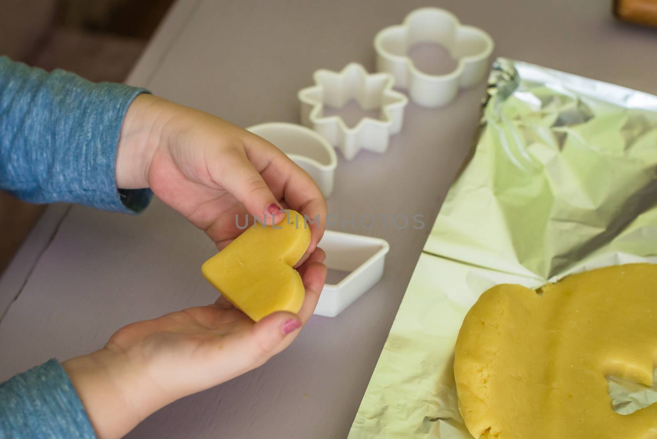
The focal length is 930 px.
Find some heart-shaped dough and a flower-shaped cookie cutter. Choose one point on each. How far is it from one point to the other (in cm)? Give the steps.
Heart-shaped dough: at (263, 268), depth ≈ 38.3 cm
Flower-shaped cookie cutter: at (442, 35), depth ≈ 54.3 cm
Difference across the image ≈ 15.9 cm
Depth difference = 54.3 - 38.3 = 16.0 cm
Total distance = √(difference across the image² + depth difference²) = √(15.9² + 16.0²) = 22.6 cm
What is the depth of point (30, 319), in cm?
43.2
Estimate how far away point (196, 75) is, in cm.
54.4
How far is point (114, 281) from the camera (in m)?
0.446
